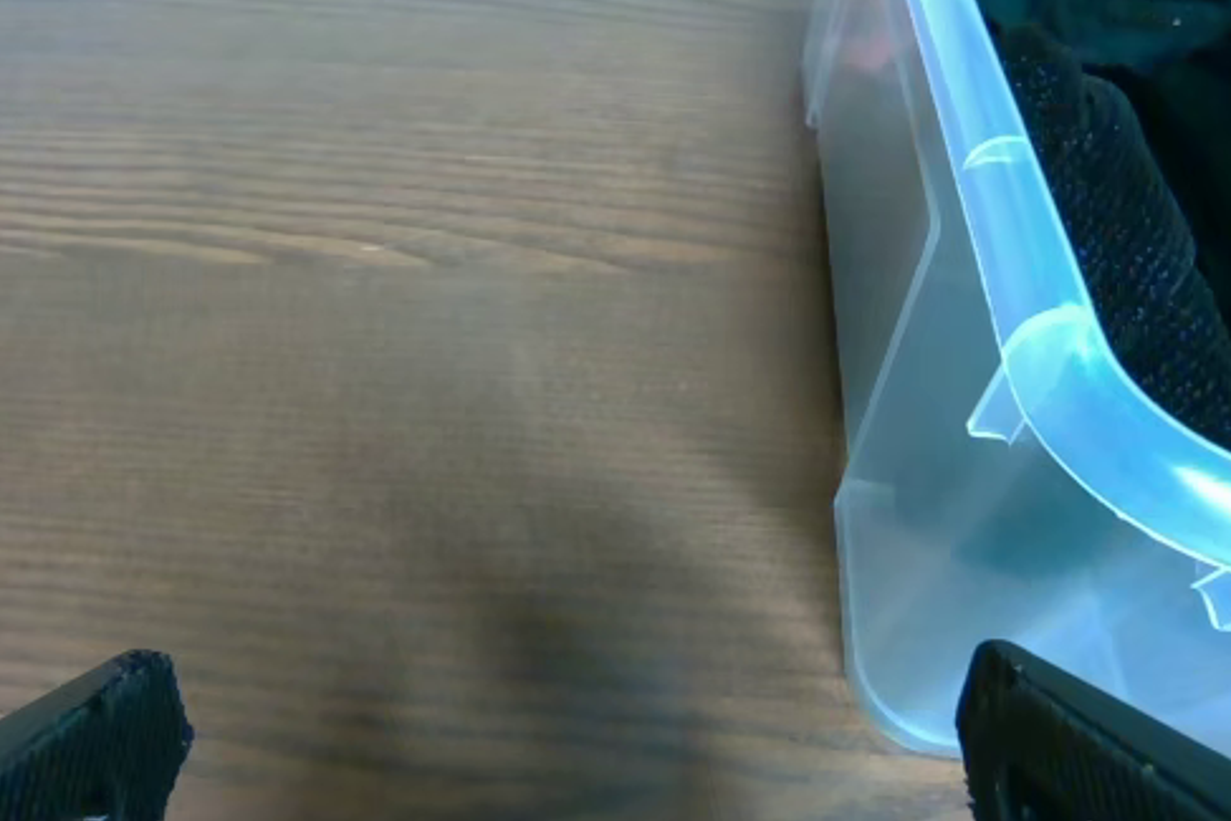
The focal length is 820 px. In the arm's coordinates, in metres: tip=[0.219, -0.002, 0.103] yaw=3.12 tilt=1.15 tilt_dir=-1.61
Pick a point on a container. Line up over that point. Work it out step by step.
Container: pixel (1055, 526)
Going straight down, the gripper lands: below the image
Gap right in the image ≈ 0.082 m
Gap up in the image ≈ 0.034 m
Image right, in the arm's axes = (cos(yaw), sin(yaw)) = (cos(3.12), sin(3.12)) = (-1.000, 0.022)
Image up, in the arm's axes = (-sin(yaw), cos(yaw)) = (-0.022, -1.000)
Move = gap right × image right + gap up × image up = 0.082 × (-1.000, 0.022) + 0.034 × (-0.022, -1.000) = (-0.083, -0.032) m
Goal = tip + move = (0.219, -0.002) + (-0.083, -0.032) = (0.136, -0.034) m
Length of the move = √((-0.083)² + (-0.032)²) = 0.089 m
Lined up before the move (within 0.02 m)? 0.089 ≥ 0.02, so no
